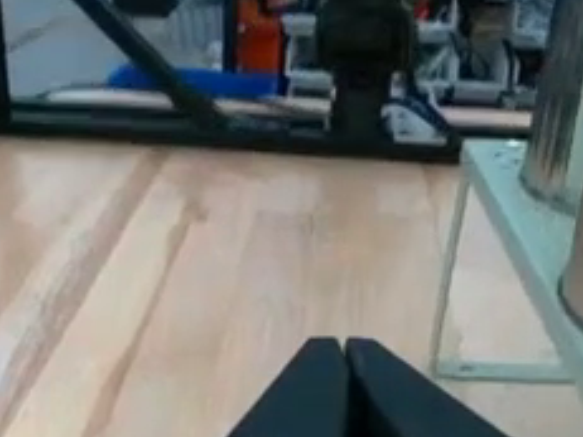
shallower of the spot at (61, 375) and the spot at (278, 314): the spot at (61, 375)
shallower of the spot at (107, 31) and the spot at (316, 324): the spot at (316, 324)
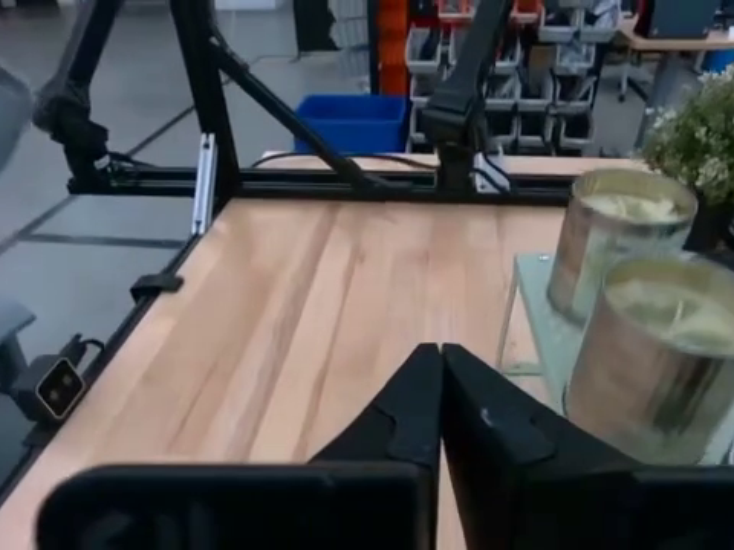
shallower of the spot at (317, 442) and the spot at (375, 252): the spot at (317, 442)
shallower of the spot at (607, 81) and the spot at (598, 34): the spot at (598, 34)
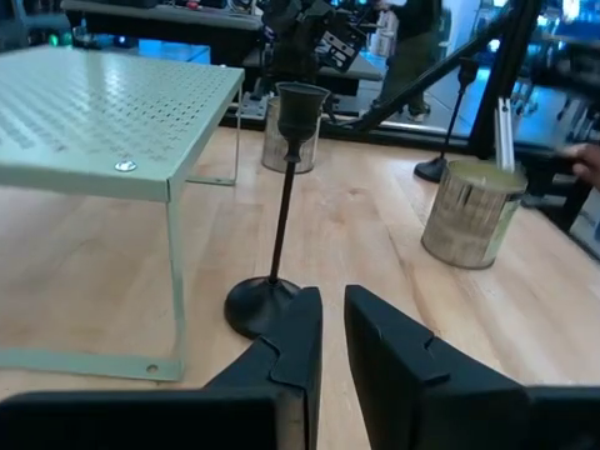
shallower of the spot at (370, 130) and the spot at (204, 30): the spot at (370, 130)
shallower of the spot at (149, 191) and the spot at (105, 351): the spot at (149, 191)
